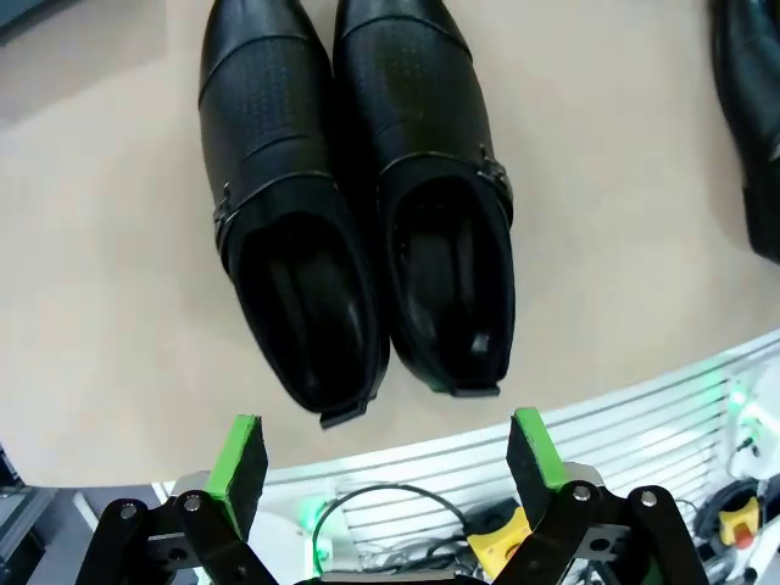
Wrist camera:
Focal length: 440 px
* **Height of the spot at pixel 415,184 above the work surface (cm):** 10
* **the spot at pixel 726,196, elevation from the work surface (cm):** 0
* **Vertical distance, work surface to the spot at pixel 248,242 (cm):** 9
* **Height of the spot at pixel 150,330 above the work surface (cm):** 0
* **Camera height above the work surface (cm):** 29
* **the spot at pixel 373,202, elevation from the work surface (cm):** 9
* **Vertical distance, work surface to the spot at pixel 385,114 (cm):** 8
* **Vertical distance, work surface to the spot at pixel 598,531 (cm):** 22
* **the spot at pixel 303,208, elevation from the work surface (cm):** 10
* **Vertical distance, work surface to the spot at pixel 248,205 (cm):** 9
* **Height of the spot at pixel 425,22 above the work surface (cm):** 4
